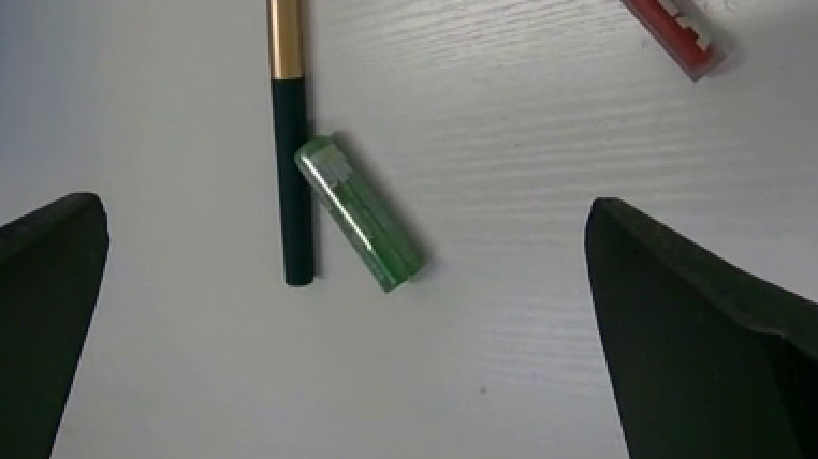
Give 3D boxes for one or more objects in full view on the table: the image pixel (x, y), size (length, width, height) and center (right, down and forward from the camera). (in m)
1. green battery: [389, 252]; [0.066, 0.015, 0.017]; [-0.018, -0.009, 0.340] m

